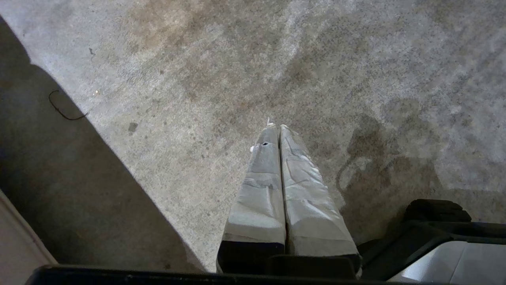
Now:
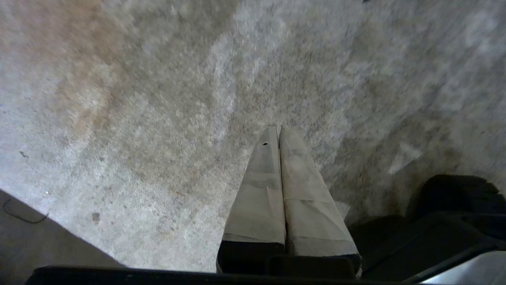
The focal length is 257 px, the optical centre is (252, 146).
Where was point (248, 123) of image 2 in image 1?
[302, 71]
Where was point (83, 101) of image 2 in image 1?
[166, 19]
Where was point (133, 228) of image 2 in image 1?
[164, 147]
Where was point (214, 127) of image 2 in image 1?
[272, 67]
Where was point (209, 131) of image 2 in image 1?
[268, 70]
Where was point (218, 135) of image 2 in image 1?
[274, 75]
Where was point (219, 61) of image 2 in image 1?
[293, 14]
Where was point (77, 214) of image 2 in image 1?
[115, 121]
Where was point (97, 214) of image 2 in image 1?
[135, 125]
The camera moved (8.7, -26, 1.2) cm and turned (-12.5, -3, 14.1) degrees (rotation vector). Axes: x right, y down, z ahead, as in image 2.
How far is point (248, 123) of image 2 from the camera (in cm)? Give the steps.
Same point in image 1: (302, 71)
Lens distortion: small
With the camera's turn undone = (302, 71) rotated by (12.5, 3, -14.1) degrees = (292, -9)
Shift in y = -9 - 123 = -132 px
Pixels from centre = -9 - 146 = -155 px
Depth = (focal length * move down - pixels from centre * move ahead) / shift = (257 * (-26) - (-155) * 1.2) / (-132) = (-6682 - (-186)) / (-132) = -6496 / (-132) = 49.2 cm
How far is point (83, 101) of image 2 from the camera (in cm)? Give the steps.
Same point in image 1: (166, 19)
Lens distortion: small
With the camera's turn undone = (166, 19) rotated by (12.5, 3, -14.1) degrees = (131, -28)
Shift in y = -28 - 101 = -129 px
Pixels from centre = -28 - 146 = -174 px
Depth = (focal length * move down - pixels from centre * move ahead) / shift = (257 * (-26) - (-174) * 1.2) / (-129) = (-6682 - (-208.8)) / (-129) = -6473.2 / (-129) = 50.2 cm
